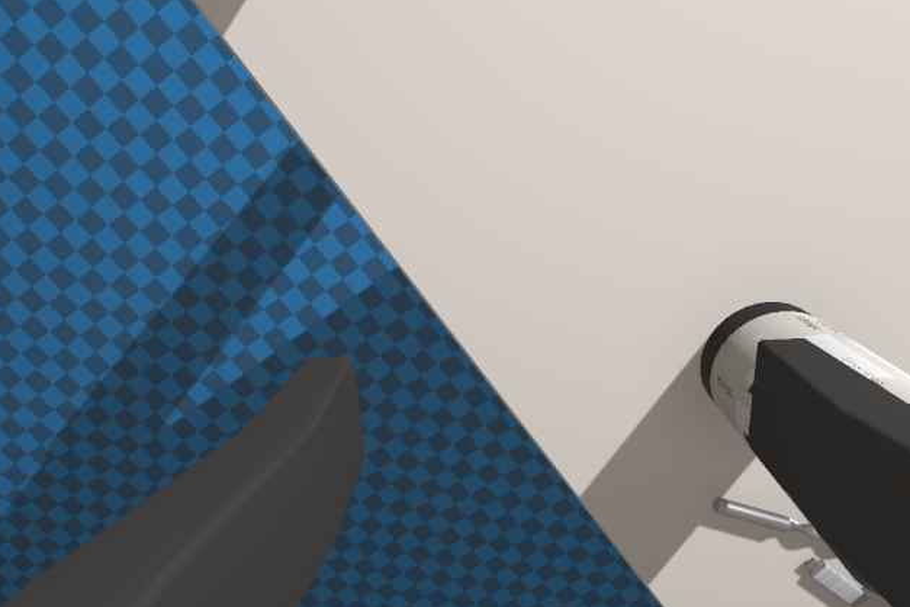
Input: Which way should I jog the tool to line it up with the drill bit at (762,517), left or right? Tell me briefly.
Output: Easy: right.
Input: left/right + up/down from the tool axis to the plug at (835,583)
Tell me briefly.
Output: Jog 197 mm to the right and 218 mm down.
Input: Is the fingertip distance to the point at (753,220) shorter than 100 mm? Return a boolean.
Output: False
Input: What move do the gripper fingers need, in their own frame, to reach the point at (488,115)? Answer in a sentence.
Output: It needs 14 mm to the left, 52 mm up and 179 mm forward.
